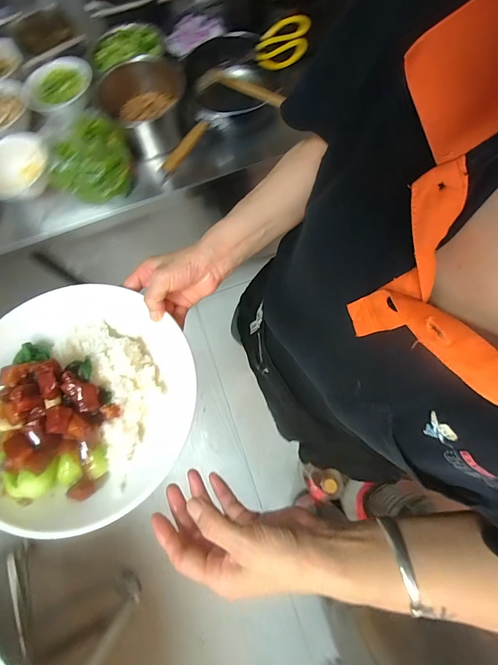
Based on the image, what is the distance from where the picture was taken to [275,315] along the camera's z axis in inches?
15.89

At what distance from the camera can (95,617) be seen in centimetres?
126.3

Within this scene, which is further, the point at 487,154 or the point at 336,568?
the point at 336,568

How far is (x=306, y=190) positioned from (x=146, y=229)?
54.9cm

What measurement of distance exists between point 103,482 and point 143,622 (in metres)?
1.25

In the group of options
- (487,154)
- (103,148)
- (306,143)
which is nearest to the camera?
(487,154)

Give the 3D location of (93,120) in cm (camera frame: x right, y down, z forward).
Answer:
(-31.4, -43.1, 59.4)

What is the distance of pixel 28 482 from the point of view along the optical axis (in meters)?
0.32

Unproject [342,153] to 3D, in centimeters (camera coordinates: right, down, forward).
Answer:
(9.7, -19.6, 34.2)

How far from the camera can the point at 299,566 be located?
1.037ft

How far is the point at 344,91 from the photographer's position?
28.5 centimetres

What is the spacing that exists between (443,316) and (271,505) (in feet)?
4.17

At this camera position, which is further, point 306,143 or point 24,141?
point 24,141

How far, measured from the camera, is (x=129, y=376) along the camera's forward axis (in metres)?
0.38

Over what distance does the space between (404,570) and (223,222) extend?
34.6 cm

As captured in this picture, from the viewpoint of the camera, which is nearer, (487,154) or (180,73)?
(487,154)

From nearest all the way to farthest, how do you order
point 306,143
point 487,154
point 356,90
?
point 487,154, point 356,90, point 306,143

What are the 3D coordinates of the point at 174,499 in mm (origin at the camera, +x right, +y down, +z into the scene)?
(-80, 155, 392)

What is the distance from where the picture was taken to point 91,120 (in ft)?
1.98

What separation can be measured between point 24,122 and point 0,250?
29.0 cm

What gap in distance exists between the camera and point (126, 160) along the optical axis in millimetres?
646

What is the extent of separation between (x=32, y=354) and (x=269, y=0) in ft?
2.93

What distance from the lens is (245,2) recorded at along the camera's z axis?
648mm
